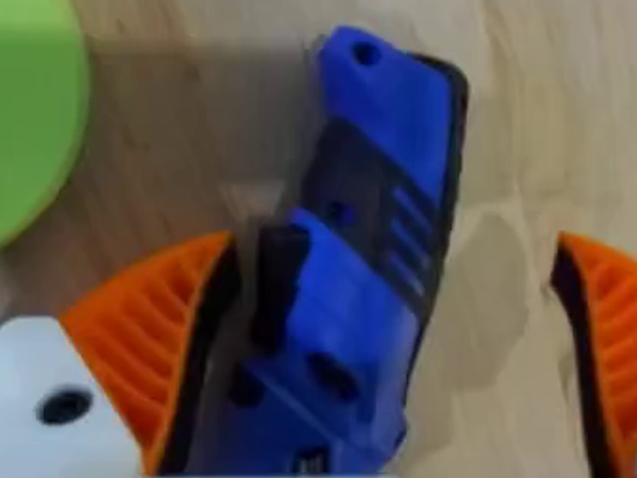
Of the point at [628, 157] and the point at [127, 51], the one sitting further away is the point at [628, 157].
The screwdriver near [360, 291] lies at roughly one hundred eighty-five millimetres from the camera.
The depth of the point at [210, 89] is one hundred ninety-seven millimetres.
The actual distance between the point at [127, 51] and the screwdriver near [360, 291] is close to eighty-nine millimetres.
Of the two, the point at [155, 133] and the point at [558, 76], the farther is the point at [558, 76].
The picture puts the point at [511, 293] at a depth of two hundred sixty-seven millimetres.
